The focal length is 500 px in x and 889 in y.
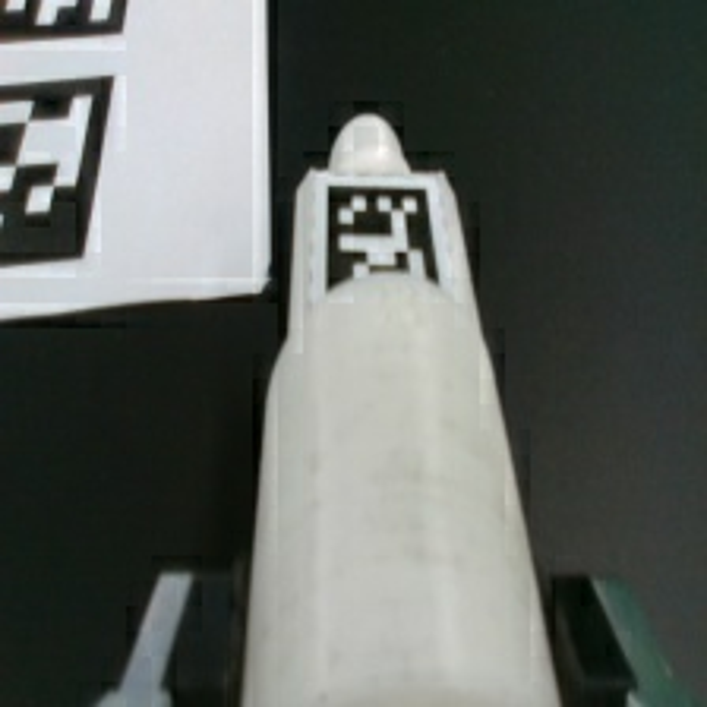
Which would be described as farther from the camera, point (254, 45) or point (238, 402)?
point (254, 45)

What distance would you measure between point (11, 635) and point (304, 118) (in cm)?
10.8

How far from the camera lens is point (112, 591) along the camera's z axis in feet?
0.337

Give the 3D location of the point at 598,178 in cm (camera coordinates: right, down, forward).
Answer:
(7.4, -2.9, 15.4)

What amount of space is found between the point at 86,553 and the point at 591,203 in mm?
143

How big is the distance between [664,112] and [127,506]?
0.176m

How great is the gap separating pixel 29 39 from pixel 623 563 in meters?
0.196

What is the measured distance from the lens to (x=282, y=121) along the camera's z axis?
158 millimetres

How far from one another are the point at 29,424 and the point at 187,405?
0.117 feet

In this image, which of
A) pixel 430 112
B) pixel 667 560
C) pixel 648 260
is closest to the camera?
pixel 667 560

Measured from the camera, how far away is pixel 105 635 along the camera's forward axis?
100mm

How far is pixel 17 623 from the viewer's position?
0.100m

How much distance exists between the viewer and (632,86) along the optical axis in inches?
6.77

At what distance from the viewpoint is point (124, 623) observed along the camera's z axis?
0.330 ft

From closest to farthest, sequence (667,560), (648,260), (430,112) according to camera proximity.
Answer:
(667,560)
(648,260)
(430,112)

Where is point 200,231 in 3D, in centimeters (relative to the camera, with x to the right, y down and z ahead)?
(-4.4, -1.8, 13.8)

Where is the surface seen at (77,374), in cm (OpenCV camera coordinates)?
(-6.8, 0.4, 12.1)

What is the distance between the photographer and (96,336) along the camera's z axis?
0.411 ft

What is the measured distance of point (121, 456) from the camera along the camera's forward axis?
0.373 feet

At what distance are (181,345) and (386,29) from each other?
3.92 inches

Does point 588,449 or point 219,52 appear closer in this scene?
point 588,449

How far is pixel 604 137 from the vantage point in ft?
0.530

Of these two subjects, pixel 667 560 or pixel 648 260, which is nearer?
pixel 667 560
